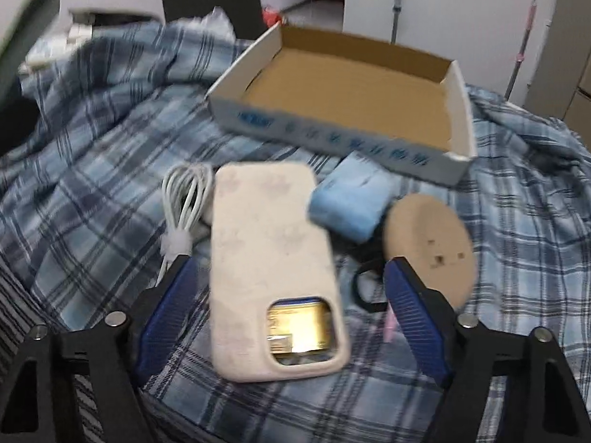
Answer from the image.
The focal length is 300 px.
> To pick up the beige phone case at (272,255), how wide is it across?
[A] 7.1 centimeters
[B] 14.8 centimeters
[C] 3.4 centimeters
A
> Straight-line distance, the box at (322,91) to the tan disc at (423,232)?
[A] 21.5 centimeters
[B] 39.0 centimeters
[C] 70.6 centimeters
A
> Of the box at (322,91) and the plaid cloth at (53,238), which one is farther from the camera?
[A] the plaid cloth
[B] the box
B
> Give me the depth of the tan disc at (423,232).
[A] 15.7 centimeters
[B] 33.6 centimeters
A
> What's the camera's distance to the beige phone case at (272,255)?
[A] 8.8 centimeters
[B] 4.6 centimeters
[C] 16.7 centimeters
C
